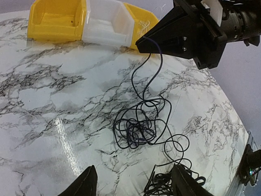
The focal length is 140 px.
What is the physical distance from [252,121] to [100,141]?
26.50 inches

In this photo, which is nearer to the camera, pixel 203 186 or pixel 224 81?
pixel 203 186

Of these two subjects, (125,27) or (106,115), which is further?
(125,27)

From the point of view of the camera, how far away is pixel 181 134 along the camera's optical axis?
277 mm

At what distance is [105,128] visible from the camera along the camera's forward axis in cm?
21.5

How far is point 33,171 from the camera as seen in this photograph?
0.436 feet

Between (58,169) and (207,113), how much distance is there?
0.391 metres

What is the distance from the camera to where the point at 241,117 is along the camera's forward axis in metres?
0.512

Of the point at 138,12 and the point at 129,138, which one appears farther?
the point at 138,12

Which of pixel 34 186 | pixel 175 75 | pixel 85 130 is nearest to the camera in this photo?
pixel 34 186

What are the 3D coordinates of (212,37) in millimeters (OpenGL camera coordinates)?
(92, 70, -129)

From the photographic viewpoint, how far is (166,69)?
0.390 m

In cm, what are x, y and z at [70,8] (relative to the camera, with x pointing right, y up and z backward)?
(-17.9, 26.6, -32.9)

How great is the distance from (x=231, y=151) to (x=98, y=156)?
388mm

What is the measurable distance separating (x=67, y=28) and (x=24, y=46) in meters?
0.104

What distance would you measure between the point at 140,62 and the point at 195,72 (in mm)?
246

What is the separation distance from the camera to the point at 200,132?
0.307 meters

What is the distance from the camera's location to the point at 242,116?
1.667ft

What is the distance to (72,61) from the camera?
10.22 inches

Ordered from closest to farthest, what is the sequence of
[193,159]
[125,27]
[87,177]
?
[87,177] < [193,159] < [125,27]

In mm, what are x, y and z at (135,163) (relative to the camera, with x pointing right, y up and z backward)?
(8, -102, -202)

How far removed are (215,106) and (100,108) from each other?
386 millimetres

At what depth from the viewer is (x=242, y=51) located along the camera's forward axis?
1.499ft
